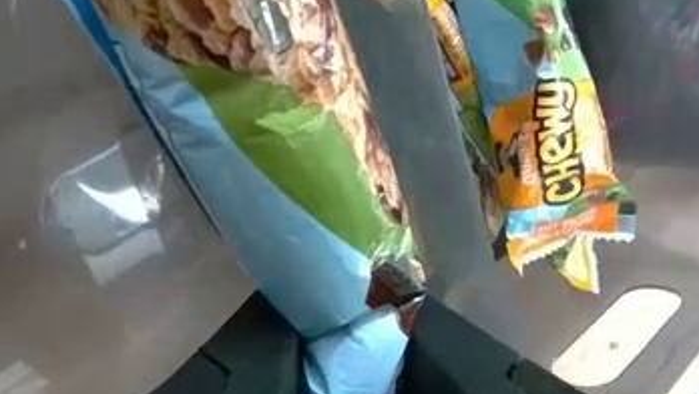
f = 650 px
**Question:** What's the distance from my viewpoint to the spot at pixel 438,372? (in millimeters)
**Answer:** 76 millimeters

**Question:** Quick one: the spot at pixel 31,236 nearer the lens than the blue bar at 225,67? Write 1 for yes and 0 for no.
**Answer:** 0

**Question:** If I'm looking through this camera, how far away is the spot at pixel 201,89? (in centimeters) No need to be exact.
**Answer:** 7 centimeters

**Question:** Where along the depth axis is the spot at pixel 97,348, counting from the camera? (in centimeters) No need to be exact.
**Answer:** 16 centimeters

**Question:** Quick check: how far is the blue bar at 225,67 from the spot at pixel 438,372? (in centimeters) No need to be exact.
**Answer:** 4 centimeters

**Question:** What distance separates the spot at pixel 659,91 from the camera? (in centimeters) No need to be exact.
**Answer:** 23 centimeters

